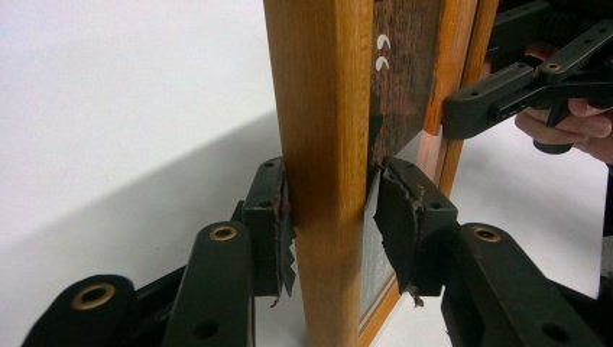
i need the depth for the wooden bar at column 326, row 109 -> 7.1 centimeters
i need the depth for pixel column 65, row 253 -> 15.2 centimeters
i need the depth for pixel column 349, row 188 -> 7.9 centimeters
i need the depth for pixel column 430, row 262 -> 7.6 centimeters
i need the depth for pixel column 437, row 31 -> 11.3 centimeters
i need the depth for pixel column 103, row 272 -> 15.2 centimeters
